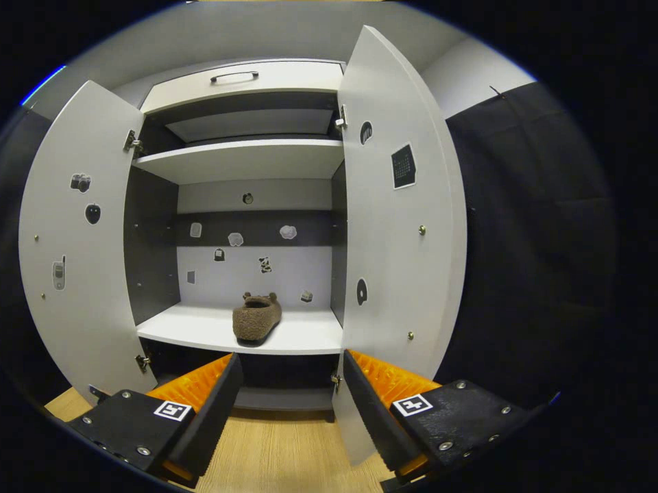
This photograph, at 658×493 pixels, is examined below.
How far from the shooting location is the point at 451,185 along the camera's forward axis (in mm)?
138

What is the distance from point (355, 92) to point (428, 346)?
0.415 meters

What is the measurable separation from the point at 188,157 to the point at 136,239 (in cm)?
27.3

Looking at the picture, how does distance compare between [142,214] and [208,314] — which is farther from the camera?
[208,314]

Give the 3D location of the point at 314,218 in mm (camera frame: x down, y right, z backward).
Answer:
(-104, -44, -702)

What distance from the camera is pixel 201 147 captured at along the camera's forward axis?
380mm

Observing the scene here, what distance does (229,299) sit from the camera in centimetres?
66.5

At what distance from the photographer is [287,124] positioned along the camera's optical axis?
0.591 m

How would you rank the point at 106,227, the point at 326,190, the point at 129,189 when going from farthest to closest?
1. the point at 326,190
2. the point at 129,189
3. the point at 106,227

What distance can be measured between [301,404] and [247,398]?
0.148 m

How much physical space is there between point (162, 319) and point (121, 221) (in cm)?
33.4

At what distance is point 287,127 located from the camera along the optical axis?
0.606 m

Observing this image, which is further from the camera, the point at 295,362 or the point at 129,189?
the point at 295,362

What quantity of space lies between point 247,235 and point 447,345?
2.135 ft

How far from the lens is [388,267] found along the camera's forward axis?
0.786 feet

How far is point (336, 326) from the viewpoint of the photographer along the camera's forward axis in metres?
0.543

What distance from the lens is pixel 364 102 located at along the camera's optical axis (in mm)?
263

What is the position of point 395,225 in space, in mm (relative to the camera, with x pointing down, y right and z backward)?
(-25, 71, -223)

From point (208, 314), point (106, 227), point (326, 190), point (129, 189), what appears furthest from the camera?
point (326, 190)

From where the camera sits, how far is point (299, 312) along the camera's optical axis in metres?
0.645

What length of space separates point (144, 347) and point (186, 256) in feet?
1.259

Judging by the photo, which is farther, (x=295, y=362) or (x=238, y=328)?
(x=295, y=362)

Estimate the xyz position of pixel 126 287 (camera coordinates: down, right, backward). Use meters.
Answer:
(0.110, -0.465, -0.338)
